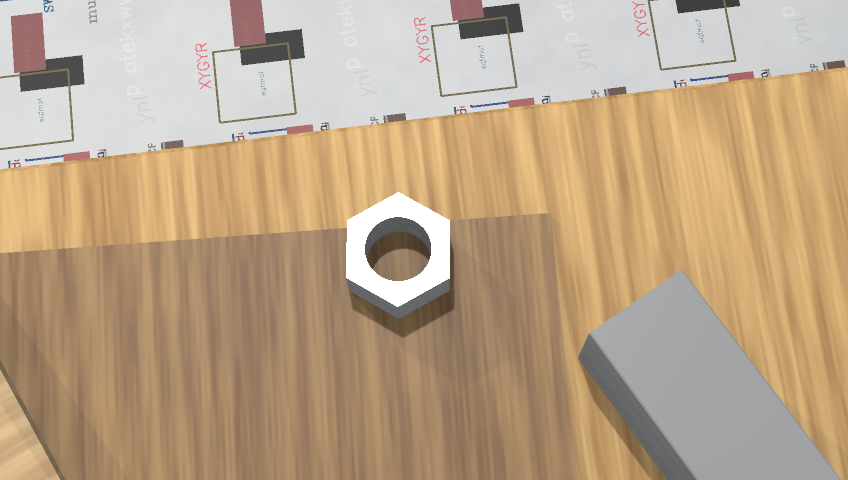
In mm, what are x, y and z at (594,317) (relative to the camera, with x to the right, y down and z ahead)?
(54, 25, 507)

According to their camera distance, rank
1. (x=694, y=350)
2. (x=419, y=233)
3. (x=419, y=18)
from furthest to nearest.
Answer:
(x=419, y=18) → (x=419, y=233) → (x=694, y=350)

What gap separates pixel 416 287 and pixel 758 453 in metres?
0.114

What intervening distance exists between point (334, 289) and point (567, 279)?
7.5 centimetres

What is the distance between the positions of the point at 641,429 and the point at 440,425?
0.205ft

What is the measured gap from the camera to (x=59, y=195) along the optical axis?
1.700 feet

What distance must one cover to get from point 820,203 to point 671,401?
9.9 centimetres

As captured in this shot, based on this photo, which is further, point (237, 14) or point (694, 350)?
point (237, 14)

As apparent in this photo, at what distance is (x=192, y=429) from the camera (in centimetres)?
49.5

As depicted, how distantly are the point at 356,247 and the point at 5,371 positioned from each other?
11.7cm

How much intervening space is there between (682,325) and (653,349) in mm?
11

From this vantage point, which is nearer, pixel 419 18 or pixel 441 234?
pixel 441 234

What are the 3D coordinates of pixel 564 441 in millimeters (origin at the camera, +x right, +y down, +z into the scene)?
(44, 63, 494)

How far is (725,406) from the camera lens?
461 mm

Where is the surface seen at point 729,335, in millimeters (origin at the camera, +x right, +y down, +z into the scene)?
(90, 28, 467)

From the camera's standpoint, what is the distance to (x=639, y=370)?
1.522 ft

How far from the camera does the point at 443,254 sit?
1.615 ft

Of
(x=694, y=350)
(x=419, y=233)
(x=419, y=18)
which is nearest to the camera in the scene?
(x=694, y=350)

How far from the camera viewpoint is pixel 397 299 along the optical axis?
48.8 centimetres

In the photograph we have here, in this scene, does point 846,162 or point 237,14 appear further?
point 237,14

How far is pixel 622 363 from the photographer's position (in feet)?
1.524

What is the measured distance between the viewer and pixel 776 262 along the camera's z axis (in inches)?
20.13

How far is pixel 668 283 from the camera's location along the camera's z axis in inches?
18.54
